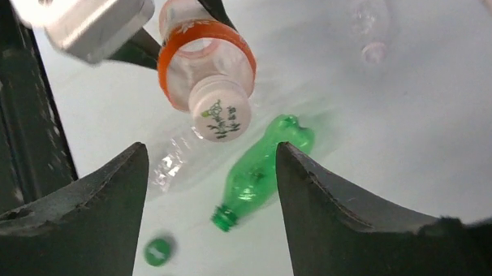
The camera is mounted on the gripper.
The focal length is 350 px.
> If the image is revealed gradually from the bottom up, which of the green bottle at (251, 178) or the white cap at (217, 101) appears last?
The white cap
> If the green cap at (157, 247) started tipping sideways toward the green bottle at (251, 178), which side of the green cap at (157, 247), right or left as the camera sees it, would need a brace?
Right
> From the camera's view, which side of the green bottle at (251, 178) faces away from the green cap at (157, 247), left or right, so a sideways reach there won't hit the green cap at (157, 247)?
Right
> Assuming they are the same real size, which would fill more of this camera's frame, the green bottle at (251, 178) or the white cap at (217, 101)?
The white cap
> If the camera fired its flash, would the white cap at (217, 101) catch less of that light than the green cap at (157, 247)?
No
